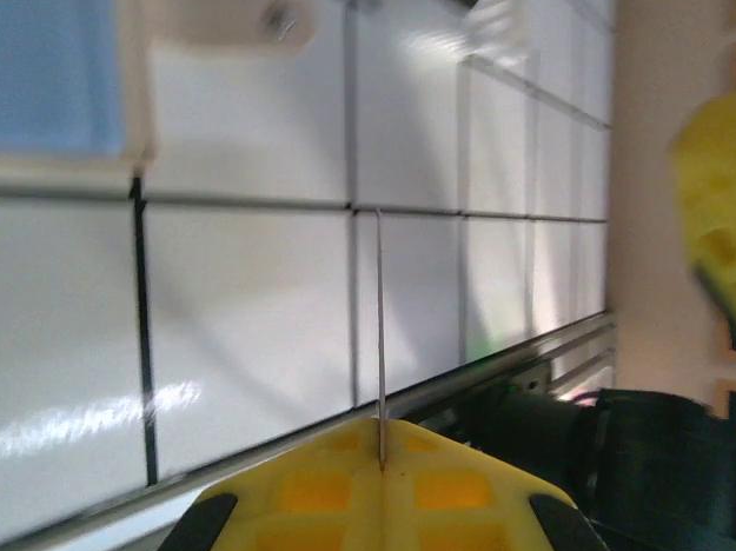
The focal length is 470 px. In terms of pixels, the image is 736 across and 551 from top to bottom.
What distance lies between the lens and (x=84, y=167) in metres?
0.14

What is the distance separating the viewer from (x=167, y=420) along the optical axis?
0.16 metres

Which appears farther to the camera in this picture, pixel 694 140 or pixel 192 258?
pixel 192 258

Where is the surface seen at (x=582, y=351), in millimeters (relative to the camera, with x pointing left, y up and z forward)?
(-218, -77, 470)

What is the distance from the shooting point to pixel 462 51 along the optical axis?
0.29 metres

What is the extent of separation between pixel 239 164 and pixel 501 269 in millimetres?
218

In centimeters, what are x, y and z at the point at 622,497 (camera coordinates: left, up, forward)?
(-12.5, -10.9, 22.7)

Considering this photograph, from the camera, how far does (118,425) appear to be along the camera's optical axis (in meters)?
0.15

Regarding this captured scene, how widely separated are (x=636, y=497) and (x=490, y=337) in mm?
133

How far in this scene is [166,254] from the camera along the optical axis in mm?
160

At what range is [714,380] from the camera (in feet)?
1.64

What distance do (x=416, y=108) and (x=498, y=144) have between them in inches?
3.76

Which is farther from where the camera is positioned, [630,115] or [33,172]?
[630,115]

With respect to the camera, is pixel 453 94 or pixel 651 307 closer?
pixel 453 94

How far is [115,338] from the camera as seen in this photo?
0.15 meters

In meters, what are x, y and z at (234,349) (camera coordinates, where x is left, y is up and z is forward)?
(0.052, -0.029, 0.182)

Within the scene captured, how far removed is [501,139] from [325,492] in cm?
30.5

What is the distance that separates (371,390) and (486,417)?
0.347 feet

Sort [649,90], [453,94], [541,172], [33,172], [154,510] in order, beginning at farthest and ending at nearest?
[649,90] > [541,172] > [453,94] > [154,510] > [33,172]

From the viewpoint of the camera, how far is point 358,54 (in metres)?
0.22

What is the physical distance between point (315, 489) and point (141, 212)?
11.8cm

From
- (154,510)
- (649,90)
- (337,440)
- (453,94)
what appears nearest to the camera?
(337,440)

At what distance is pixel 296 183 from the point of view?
0.20m
